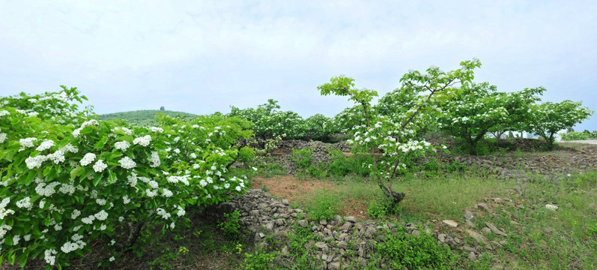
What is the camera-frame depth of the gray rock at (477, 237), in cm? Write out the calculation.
Edges: (466, 230), (486, 243)
Physical size across the line of sight ≈ 45.8 cm
Apparent size = √((486 − 466)² + (243 − 230)²) = 24 px
Focal length ≈ 250 px
Depth = focal length × physical size ÷ apparent size = 250 × 45.8 ÷ 24 = 477.1 cm
